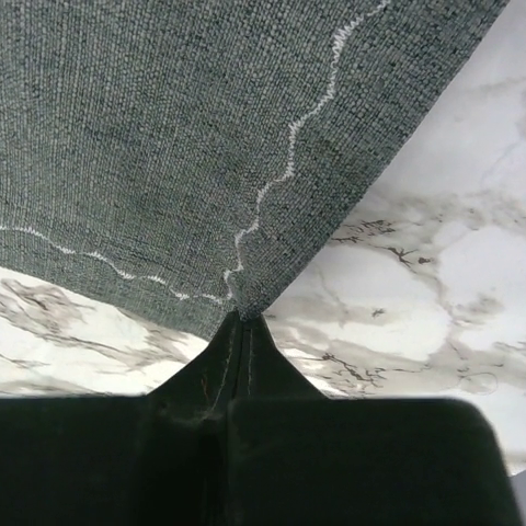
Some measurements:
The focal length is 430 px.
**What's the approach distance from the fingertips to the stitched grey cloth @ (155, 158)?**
0.019m

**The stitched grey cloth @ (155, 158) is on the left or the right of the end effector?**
Left

